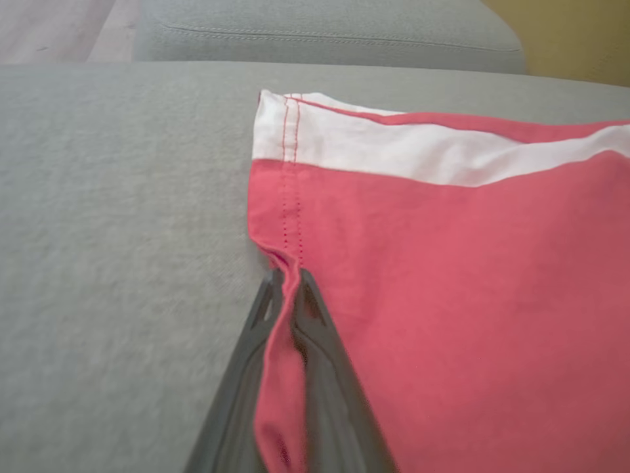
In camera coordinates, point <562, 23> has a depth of 19.1in.
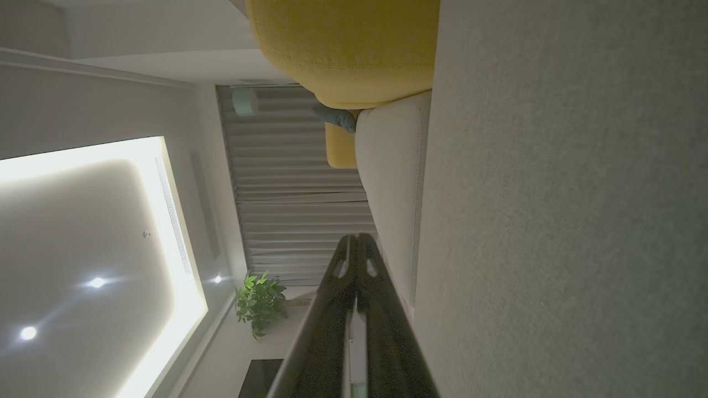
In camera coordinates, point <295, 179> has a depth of 153.7in.
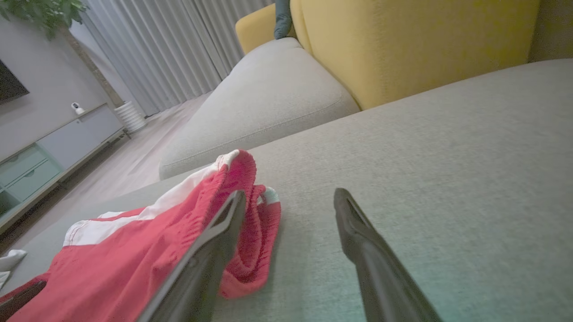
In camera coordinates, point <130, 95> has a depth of 138.9in.
